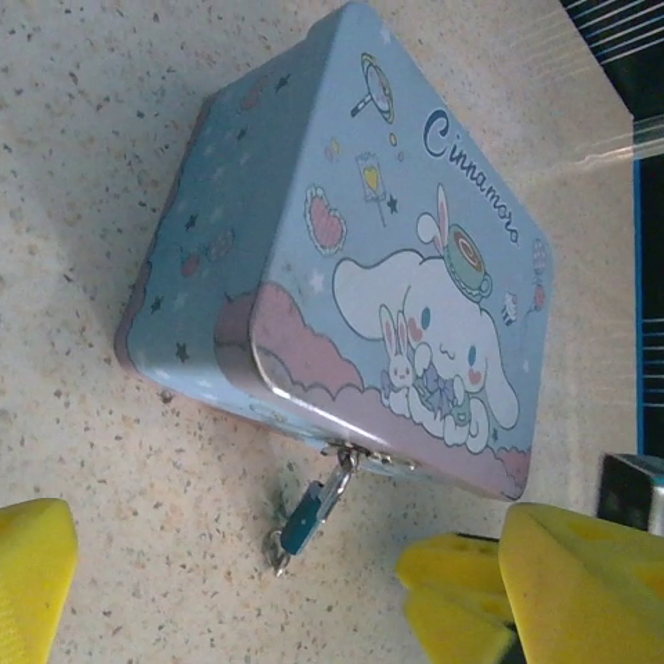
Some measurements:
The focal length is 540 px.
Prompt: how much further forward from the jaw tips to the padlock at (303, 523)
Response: 3.5 in along the approach axis.

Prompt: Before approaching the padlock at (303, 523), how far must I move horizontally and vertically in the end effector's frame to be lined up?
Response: Shift 0.3 in right and 3.7 in down.

